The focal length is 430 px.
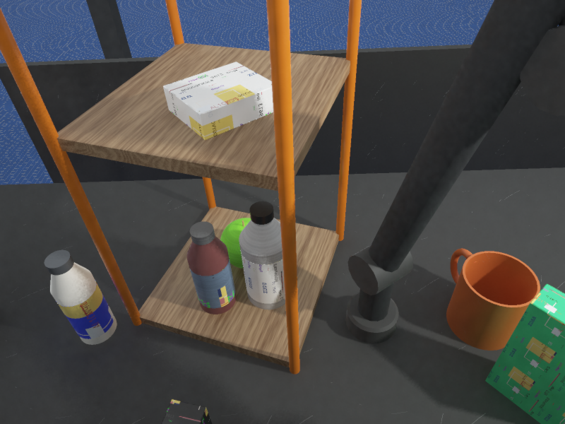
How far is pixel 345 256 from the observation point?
2.322 feet

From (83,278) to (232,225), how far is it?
21.8 centimetres

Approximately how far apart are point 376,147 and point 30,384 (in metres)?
0.865

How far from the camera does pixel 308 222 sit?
0.772m

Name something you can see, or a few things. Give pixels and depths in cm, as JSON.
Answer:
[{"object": "bottle", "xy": [210, 269], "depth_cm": 55.2}, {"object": "mug", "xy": [495, 285], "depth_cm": 60.7}, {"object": "box", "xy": [219, 99], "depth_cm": 40.3}]

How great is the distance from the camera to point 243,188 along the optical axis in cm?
85.5

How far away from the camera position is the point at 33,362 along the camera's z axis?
1.930 ft

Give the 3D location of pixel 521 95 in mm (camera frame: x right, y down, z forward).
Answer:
(552, -270, 982)

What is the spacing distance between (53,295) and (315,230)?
0.407 m

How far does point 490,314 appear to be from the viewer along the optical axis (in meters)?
0.526

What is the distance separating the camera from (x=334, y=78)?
488mm

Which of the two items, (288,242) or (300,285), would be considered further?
(300,285)

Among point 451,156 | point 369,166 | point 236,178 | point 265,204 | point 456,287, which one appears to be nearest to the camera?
point 451,156

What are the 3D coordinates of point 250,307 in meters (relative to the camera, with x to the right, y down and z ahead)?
(-0.047, 0.140, 0.623)

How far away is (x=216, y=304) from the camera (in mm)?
600

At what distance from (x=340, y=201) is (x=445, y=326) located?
0.238 meters

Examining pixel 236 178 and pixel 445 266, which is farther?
pixel 445 266

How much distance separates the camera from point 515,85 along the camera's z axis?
29.0 centimetres
